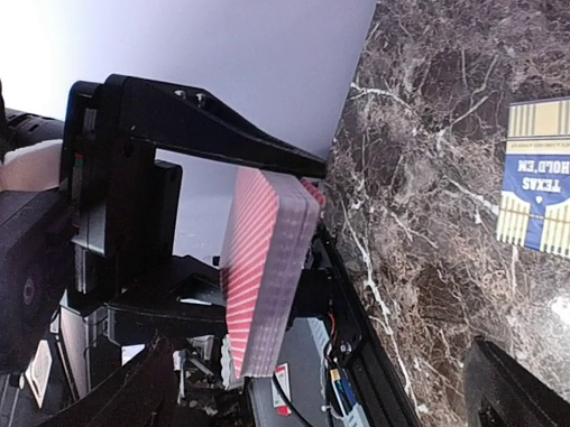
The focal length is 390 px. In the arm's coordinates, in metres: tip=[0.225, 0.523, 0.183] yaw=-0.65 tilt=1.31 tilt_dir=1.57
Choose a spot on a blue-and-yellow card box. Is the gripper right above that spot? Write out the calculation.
Blue-and-yellow card box: pixel (555, 163)
Spot straight below the gripper: (320, 367)
Gap right in the picture ~ -0.005 m, after correcting for the viewing angle (in raw pixels, the point is right of the landing spot)
Gap up in the picture ~ 0.091 m
Picture right, in the arm's axes = (cos(yaw), sin(yaw)) = (cos(-0.65), sin(-0.65)) = (0.796, -0.605)
Picture up, in the arm's axes = (-sin(yaw), cos(yaw)) = (0.605, 0.796)
Move = gap right * picture right + gap up * picture up = -0.005 * (0.796, -0.605) + 0.091 * (0.605, 0.796) = (0.051, 0.075) m
New position = tip + move = (0.225, 0.523) + (0.051, 0.075) = (0.276, 0.598) m
Length of the move = sqrt(0.051**2 + 0.075**2) = 0.091 m
Lined up (within 0.02 m)? 0.091 >= 0.02, so no
